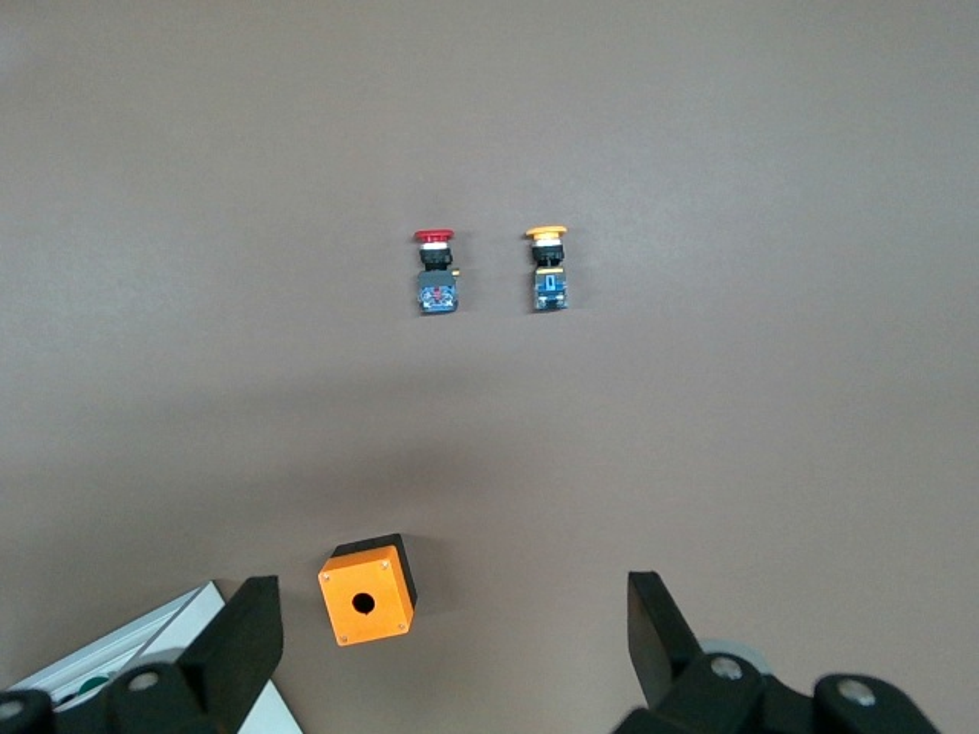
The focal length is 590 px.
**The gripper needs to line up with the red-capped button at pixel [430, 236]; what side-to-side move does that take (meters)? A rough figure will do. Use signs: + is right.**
-0.04

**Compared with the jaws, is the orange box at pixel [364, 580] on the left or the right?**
left

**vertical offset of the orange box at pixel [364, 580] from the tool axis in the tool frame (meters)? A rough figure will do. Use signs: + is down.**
0.19

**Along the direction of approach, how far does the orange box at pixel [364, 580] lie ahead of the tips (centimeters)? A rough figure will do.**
39

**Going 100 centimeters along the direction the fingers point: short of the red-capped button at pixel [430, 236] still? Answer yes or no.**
no

